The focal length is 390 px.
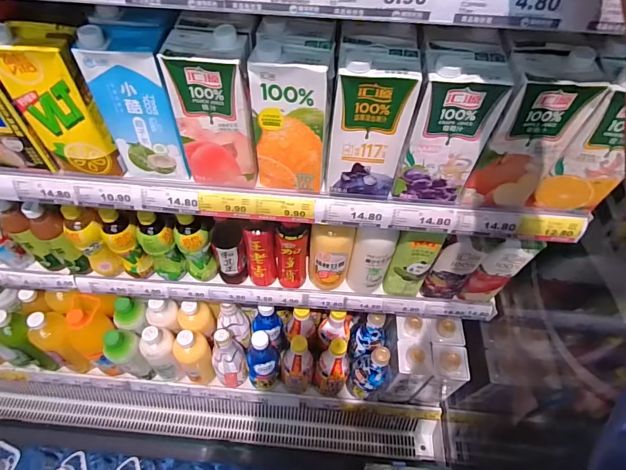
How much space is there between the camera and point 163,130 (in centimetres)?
51.6

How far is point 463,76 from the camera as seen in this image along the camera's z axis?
43.0 centimetres

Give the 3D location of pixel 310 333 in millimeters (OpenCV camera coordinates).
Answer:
(-6, 259, 1004)

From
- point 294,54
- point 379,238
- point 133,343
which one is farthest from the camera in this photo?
point 133,343

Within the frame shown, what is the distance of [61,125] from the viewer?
505 millimetres

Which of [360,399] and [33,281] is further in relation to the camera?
[360,399]

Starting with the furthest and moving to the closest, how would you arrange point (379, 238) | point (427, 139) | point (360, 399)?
point (360, 399) > point (379, 238) > point (427, 139)

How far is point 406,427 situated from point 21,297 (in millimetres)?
1078

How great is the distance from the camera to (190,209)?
597mm

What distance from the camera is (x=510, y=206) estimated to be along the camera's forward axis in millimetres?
566

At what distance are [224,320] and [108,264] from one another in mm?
301

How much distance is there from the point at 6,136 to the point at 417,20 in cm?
53.3

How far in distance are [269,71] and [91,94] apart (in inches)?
9.02

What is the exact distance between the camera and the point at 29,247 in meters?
0.759

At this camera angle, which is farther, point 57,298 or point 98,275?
point 57,298

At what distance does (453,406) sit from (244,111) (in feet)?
3.094

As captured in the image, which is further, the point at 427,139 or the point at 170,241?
the point at 170,241

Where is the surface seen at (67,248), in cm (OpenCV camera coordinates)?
(-48.0, 2.7, 74.7)

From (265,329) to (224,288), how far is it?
187mm

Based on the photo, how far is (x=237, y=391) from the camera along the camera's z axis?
41.95 inches

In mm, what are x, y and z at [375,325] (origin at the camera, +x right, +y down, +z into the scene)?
(153, 224, 954)

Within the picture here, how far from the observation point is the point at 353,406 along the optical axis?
3.445 feet

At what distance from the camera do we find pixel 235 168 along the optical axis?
21.61 inches
